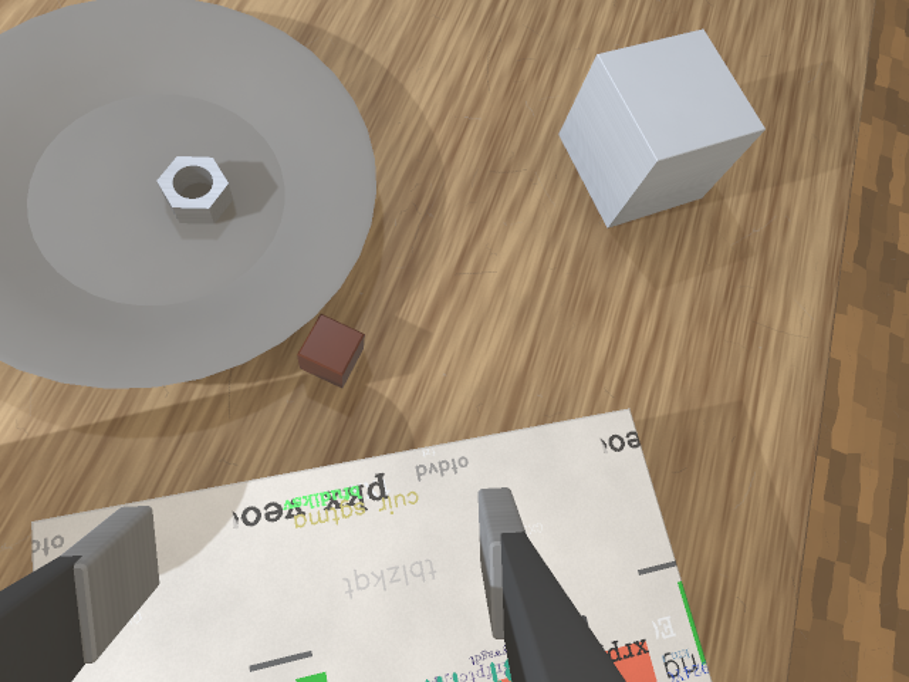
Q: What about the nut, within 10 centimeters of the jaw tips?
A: no
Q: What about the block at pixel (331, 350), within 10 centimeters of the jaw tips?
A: no
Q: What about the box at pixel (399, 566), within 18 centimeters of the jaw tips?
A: yes
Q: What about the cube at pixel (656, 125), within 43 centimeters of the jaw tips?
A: yes
